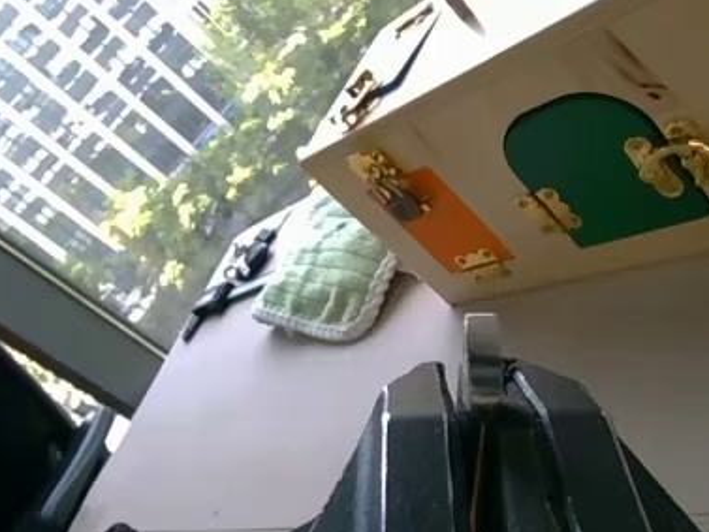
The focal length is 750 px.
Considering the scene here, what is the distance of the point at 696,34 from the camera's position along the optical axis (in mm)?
233

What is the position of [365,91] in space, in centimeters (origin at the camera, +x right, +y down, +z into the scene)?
(0.6, -8.1, 36.1)

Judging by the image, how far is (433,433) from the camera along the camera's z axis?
74 millimetres

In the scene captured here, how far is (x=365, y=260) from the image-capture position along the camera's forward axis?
1.653 feet

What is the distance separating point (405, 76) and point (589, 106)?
0.097m

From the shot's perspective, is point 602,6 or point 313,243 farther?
point 313,243

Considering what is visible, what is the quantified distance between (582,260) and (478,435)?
28.1cm

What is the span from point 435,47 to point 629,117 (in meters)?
0.100

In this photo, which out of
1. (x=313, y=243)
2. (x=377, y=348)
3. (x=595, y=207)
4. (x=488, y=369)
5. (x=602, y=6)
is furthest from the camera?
(x=313, y=243)

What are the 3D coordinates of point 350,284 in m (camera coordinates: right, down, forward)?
(-0.002, 0.014, 0.504)

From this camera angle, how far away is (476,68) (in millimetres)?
286

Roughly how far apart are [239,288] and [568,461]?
0.691 meters

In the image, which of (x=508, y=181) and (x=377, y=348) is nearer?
(x=508, y=181)

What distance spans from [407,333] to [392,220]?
9.4 centimetres

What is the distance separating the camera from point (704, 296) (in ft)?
0.975

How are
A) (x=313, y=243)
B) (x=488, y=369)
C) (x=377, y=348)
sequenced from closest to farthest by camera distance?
1. (x=488, y=369)
2. (x=377, y=348)
3. (x=313, y=243)

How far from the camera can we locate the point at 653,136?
0.886ft

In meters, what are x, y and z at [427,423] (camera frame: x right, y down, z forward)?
(0.008, 0.016, 0.076)

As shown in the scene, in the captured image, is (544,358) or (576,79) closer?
(576,79)

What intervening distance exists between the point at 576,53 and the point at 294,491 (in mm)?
297

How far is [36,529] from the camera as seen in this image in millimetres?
746

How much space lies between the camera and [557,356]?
0.340 m

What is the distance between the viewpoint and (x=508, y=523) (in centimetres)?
6.5
